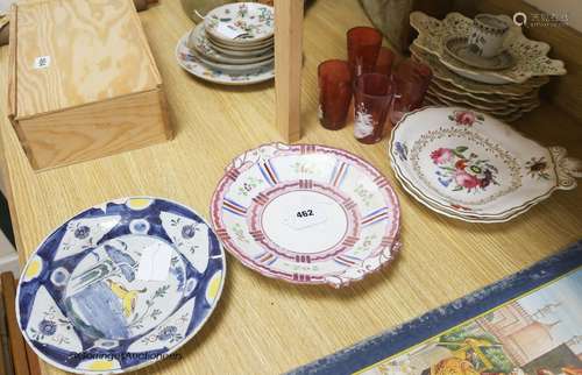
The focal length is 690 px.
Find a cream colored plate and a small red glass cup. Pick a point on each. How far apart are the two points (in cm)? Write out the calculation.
Cream colored plate: pixel (512, 44), depth: about 100.6 cm
Small red glass cup: pixel (371, 106), depth: about 92.3 cm
Difference across the image: about 23.7 cm
Depth difference = 100.6 - 92.3 = 8.3 cm
Distance = sqrt(difference across the image^2 + depth difference^2) = sqrt(23.7^2 + 8.3^2) = 25.1 cm
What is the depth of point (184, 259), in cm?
81.0
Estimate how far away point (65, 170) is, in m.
0.923
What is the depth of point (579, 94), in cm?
98.2
